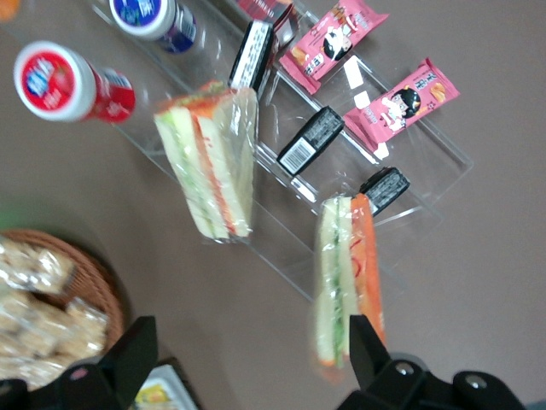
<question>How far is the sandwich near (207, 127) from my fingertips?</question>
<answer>4.9 in</answer>
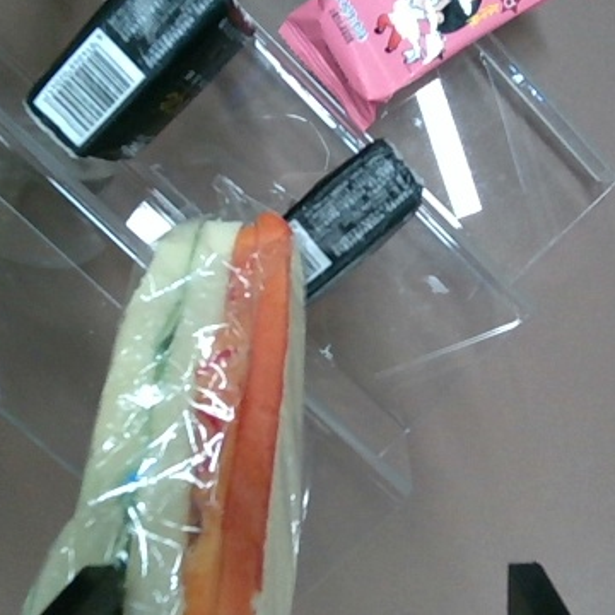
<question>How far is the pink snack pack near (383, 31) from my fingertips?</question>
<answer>8.8 in</answer>
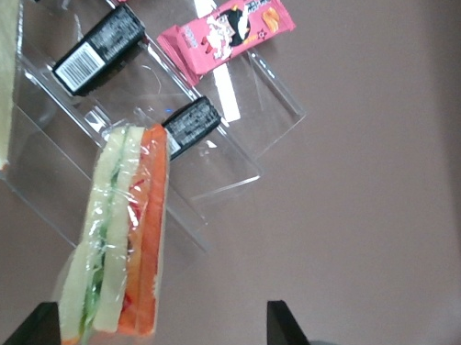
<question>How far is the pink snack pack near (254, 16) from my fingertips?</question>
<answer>11.2 in</answer>
